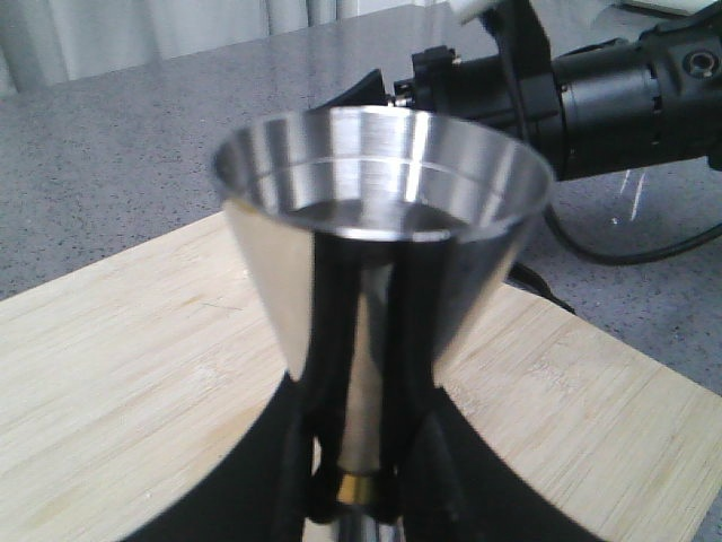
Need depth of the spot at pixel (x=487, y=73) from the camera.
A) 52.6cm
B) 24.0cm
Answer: B
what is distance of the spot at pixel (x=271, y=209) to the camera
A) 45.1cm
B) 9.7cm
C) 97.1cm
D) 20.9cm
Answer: B
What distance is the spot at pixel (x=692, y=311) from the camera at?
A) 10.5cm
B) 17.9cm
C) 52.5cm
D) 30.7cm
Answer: D
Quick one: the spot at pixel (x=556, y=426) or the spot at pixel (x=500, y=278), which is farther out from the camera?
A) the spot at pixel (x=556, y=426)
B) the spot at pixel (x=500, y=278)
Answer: A
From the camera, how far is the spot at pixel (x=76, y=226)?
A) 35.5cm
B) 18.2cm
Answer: A
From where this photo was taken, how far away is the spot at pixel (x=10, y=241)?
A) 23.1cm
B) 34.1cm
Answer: B
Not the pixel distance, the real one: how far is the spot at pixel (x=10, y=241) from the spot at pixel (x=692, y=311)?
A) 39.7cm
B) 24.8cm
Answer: A
